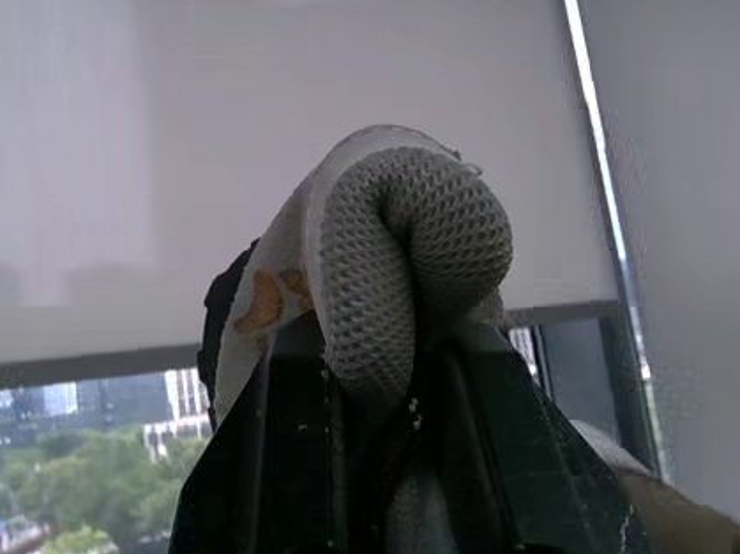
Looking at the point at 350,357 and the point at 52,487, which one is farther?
the point at 52,487

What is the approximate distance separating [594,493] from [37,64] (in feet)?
3.03

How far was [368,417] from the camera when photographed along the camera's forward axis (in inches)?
3.03

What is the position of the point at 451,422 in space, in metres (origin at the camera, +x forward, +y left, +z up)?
(0.075, -0.008, -0.015)

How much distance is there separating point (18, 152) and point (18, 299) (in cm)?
17.9

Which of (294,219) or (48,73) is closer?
(294,219)

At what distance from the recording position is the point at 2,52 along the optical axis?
81.2 cm

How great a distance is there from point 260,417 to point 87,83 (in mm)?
894

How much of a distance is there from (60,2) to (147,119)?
0.18 meters

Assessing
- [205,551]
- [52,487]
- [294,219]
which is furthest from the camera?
[52,487]

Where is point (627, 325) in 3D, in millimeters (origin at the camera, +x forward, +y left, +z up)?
(1142, -407, -77)

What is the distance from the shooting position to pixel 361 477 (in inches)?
3.02

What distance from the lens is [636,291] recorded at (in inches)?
44.38

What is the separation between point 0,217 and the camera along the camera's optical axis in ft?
2.61

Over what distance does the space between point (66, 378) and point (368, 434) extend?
833 millimetres

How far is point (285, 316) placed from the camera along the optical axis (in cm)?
9.1

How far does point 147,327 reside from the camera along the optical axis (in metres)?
0.86

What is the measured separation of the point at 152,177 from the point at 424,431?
859 millimetres

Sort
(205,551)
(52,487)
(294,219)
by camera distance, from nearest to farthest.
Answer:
(205,551) < (294,219) < (52,487)

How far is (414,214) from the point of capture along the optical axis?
0.248 ft

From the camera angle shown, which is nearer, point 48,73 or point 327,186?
point 327,186

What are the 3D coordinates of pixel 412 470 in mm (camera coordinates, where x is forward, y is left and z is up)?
(79, -5, -22)

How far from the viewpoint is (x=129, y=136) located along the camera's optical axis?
2.848 ft
